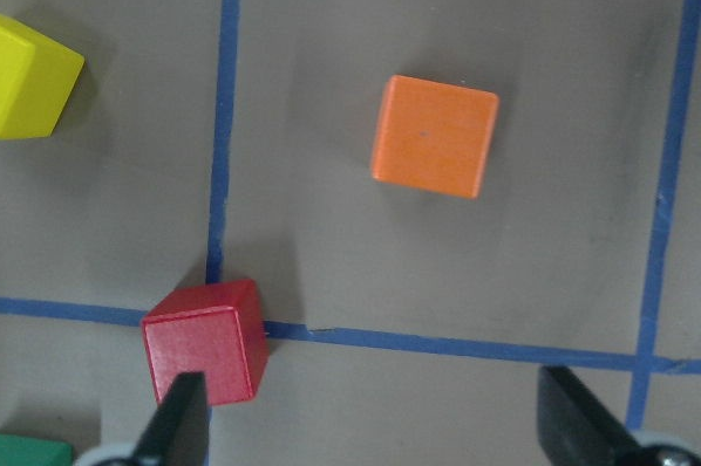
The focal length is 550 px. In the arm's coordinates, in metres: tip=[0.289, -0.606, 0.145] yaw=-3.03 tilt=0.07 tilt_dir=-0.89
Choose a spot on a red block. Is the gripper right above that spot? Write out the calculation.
Red block: at (204, 328)
Going straight down, the gripper lands at: (361, 274)
Offset right in the picture ~ -0.076 m
Offset up in the picture ~ -0.014 m
Picture right, in the arm's axes = (cos(yaw), sin(yaw)) = (cos(-3.03), sin(-3.03)) = (-0.994, -0.111)
Picture up, in the arm's axes = (-sin(yaw), cos(yaw)) = (0.111, -0.994)
Move = offset right * picture right + offset up * picture up = -0.076 * (-0.994, -0.111) + (-0.014) * (0.111, -0.994) = (0.074, 0.022) m
Goal = tip + move = (0.289, -0.606) + (0.074, 0.022) = (0.363, -0.584) m
Distance to move = sqrt(0.074**2 + 0.022**2) = 0.077 m
Lined up (within 0.02 m)? 0.077 >= 0.02, so no
